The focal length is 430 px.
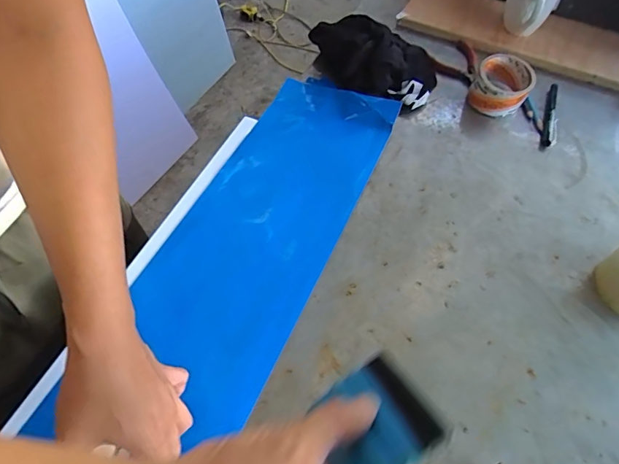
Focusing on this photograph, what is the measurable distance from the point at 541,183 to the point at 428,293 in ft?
0.810

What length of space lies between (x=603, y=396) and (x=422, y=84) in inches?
18.86

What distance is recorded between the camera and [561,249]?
1.795ft

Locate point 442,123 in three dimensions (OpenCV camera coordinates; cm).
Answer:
(21.1, -17.1, 67.5)

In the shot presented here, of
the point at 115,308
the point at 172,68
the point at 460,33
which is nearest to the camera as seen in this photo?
the point at 115,308

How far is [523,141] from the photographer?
2.151 ft

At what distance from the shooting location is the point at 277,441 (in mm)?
239

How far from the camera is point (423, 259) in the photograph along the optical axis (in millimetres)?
550

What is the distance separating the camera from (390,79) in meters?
0.675

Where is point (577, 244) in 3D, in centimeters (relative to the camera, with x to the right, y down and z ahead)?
(34.4, 1.5, 55.0)

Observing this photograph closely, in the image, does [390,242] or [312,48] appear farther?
[312,48]

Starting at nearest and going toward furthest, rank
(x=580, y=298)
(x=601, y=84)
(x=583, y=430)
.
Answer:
1. (x=583, y=430)
2. (x=580, y=298)
3. (x=601, y=84)

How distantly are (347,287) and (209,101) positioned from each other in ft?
4.661

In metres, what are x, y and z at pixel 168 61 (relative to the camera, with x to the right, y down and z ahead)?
(-0.538, -0.651, 1.630)

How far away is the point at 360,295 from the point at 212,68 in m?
1.514

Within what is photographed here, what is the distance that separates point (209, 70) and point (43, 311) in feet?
4.603

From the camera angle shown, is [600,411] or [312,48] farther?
[312,48]

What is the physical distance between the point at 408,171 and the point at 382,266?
6.58 inches

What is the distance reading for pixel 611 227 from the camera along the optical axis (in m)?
0.567

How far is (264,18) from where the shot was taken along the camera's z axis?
2.035m

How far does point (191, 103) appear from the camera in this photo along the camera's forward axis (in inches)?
67.03

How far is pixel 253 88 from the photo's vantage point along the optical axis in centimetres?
184.0

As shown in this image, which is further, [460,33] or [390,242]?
[460,33]
